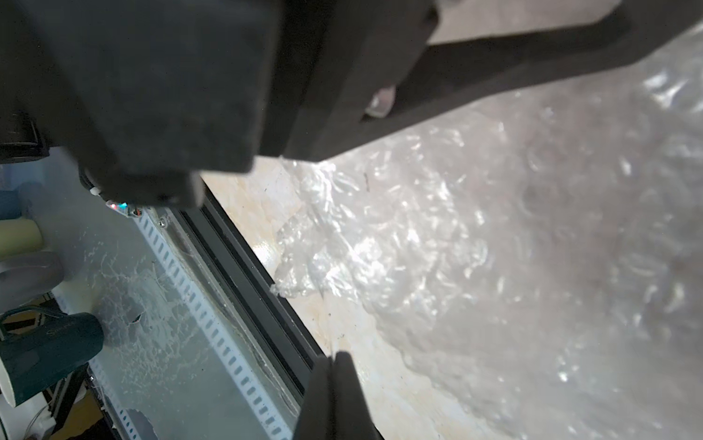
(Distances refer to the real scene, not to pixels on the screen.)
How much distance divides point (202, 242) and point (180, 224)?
0.034 metres

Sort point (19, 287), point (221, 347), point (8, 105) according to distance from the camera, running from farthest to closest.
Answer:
point (19, 287) > point (221, 347) > point (8, 105)

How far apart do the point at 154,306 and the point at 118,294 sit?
0.091m

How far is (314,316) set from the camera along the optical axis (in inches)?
10.51

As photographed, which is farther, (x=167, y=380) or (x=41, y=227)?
(x=41, y=227)

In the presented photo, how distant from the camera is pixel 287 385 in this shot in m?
0.304

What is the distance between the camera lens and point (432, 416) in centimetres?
23.6

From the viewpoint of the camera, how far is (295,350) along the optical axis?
0.287 meters

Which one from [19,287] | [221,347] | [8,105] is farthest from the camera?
[19,287]

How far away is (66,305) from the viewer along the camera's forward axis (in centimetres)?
55.1

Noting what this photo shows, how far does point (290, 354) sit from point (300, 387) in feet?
0.102

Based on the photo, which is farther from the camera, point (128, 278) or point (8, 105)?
point (128, 278)

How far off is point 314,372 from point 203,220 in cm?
26.0

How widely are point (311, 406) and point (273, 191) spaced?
195mm

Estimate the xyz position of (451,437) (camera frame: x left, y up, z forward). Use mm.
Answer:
(-67, -138, 233)

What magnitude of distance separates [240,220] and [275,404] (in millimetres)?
173

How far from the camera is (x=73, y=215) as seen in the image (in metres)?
0.451

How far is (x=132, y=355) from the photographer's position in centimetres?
45.9

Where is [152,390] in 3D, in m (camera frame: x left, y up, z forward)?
(0.285, -0.224, 0.453)

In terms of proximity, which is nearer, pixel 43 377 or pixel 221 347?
pixel 221 347

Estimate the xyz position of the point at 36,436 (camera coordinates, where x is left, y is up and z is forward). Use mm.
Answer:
(705, -449, 706)

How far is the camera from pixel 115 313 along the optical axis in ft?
1.499

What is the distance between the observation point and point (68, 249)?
488mm
